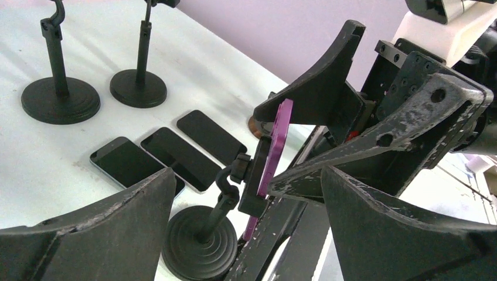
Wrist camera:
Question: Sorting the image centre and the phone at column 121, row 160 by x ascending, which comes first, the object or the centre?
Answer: the object

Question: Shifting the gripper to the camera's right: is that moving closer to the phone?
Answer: no

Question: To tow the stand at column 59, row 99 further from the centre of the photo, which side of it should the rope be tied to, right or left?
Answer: left

